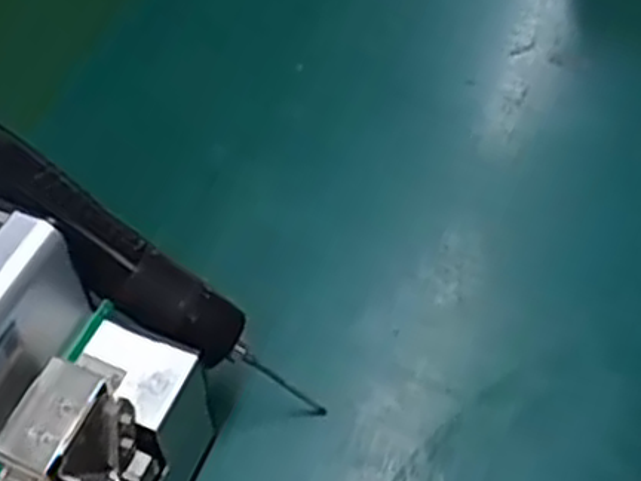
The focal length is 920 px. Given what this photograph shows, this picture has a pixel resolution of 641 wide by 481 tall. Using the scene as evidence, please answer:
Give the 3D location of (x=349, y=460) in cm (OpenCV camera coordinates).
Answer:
(1.4, 10.8, 47.0)

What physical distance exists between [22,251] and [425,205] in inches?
10.75

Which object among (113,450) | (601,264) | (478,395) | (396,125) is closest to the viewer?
(113,450)

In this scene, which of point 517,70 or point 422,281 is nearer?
point 422,281

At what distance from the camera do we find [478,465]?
0.470m

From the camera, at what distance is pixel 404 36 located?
0.662 metres

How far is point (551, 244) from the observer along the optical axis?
21.89 inches

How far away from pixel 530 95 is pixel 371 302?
20.1 cm

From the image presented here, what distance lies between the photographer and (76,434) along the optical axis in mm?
370

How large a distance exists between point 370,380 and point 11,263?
0.205 m

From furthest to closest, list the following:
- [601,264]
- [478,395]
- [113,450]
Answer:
[601,264], [478,395], [113,450]

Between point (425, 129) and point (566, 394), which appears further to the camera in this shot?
point (425, 129)

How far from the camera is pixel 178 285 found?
439 millimetres

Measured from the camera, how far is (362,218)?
57.3 cm

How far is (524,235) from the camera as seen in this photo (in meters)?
0.559

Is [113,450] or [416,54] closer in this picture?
[113,450]

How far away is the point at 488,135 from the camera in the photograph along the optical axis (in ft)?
1.970

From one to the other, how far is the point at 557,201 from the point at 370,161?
119 mm

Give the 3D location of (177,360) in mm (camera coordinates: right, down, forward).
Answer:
(-64, 52, 412)

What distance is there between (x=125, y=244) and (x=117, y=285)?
0.064 feet

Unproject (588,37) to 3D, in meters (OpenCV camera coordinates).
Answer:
(0.195, -0.148, 0.661)

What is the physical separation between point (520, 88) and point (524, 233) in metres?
0.119

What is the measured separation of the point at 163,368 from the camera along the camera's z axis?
0.410 metres
